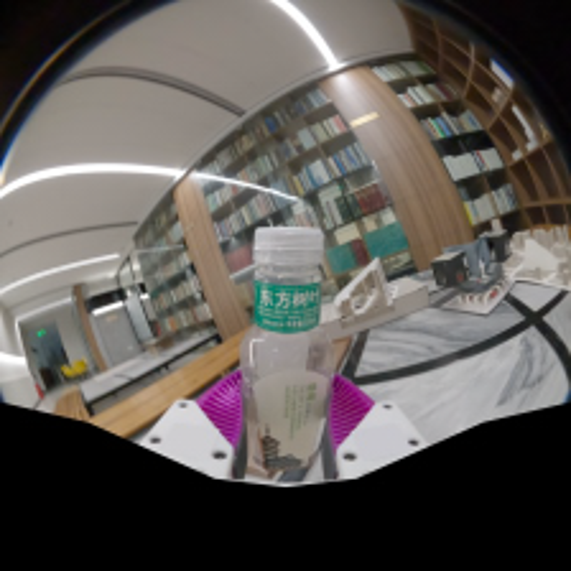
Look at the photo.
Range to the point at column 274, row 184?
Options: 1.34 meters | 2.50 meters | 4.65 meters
2.50 meters
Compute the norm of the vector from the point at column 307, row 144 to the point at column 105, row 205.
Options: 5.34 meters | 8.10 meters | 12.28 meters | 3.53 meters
3.53 meters
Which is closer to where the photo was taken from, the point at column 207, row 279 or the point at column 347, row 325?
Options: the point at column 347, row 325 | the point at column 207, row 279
the point at column 347, row 325
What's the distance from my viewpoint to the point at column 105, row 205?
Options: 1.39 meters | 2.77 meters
2.77 meters
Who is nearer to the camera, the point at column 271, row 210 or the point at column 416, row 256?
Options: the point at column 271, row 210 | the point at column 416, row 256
the point at column 416, row 256
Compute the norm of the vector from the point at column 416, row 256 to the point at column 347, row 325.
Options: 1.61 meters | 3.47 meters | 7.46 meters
1.61 meters
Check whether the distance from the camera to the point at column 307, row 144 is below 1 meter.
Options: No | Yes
No
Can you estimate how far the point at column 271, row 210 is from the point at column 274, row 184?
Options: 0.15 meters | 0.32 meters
0.32 meters
